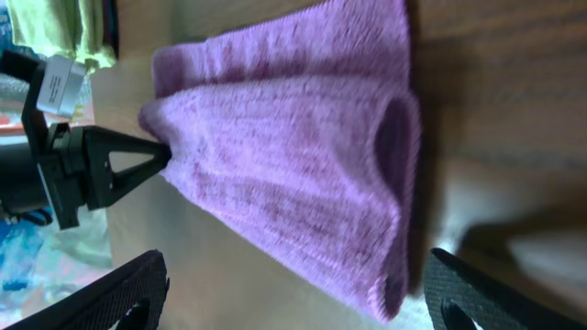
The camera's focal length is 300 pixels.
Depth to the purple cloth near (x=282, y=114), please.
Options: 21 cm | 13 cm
13 cm
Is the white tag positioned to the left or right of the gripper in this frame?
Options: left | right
left
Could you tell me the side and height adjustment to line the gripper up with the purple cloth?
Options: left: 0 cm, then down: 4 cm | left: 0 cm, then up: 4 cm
left: 0 cm, then up: 4 cm
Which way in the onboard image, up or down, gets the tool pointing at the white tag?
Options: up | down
up
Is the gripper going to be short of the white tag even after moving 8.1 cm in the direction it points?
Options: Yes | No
Yes
